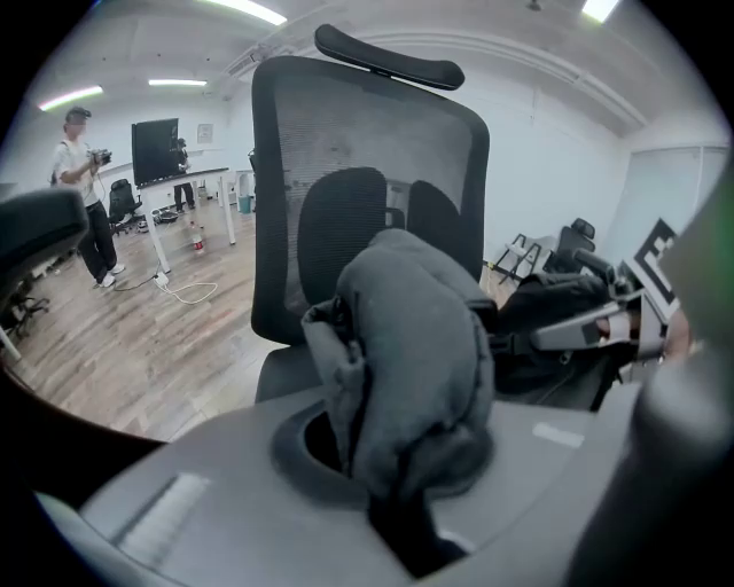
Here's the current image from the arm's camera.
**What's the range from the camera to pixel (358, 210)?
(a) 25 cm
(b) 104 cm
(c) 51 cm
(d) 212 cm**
a

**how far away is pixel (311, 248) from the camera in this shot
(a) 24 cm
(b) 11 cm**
a

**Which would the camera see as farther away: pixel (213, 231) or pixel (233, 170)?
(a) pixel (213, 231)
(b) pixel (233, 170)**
b

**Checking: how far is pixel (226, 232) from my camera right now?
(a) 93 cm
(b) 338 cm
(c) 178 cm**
c

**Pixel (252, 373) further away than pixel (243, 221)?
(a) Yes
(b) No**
b

